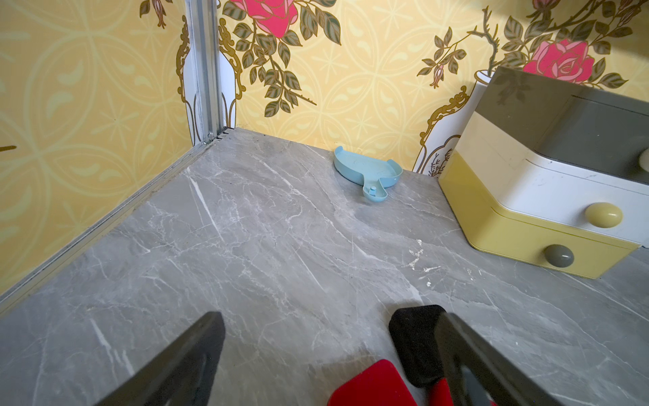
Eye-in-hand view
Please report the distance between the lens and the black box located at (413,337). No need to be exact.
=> Approximately 20 centimetres.
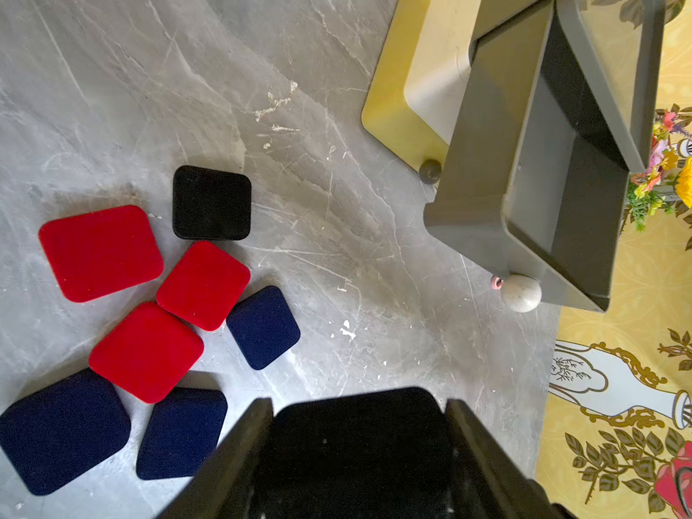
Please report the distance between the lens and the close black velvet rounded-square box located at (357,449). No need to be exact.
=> Approximately 9 centimetres.
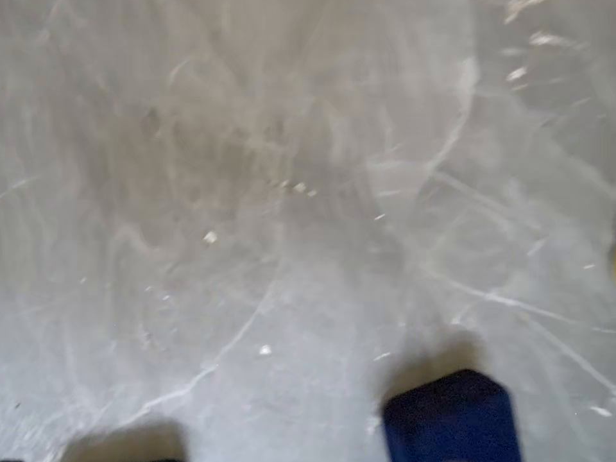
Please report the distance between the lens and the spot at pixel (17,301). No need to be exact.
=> Approximately 14 centimetres.
